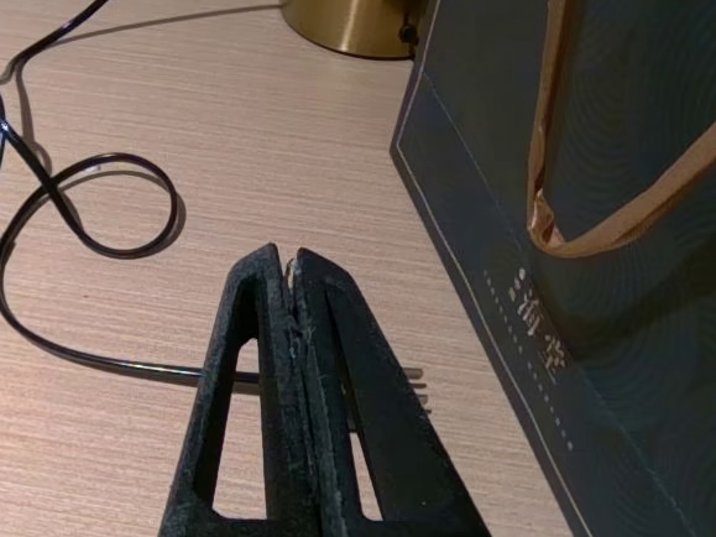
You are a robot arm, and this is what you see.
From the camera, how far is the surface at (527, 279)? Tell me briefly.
The surface at (527, 279) lies at roughly 354 mm from the camera.
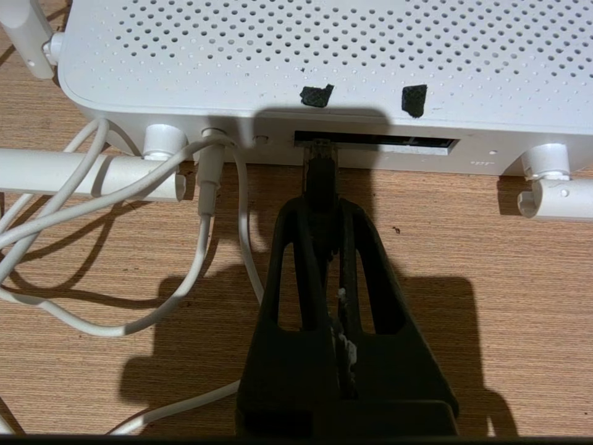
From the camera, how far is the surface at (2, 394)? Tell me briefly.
The surface at (2, 394) lies at roughly 133 mm from the camera.
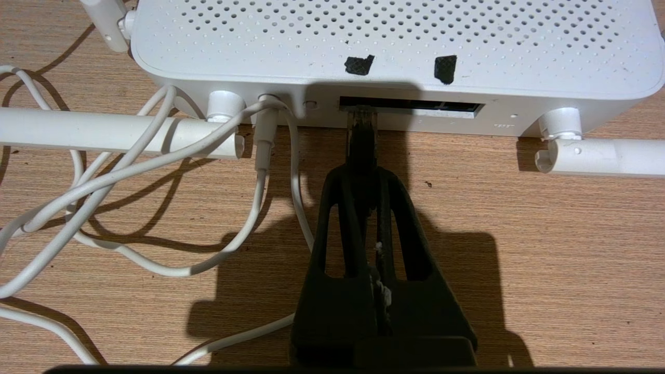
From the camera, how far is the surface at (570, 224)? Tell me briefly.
The surface at (570, 224) lies at roughly 146 mm from the camera.
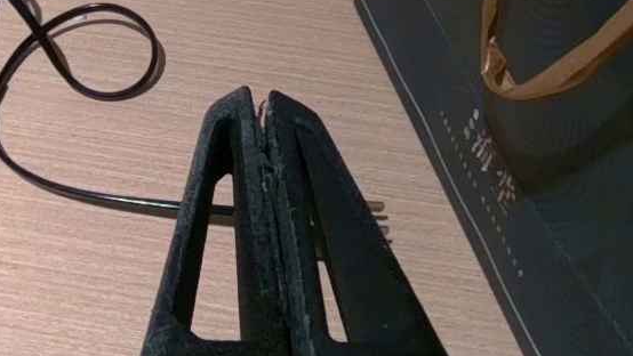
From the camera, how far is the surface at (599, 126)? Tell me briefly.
The surface at (599, 126) lies at roughly 276 mm from the camera.
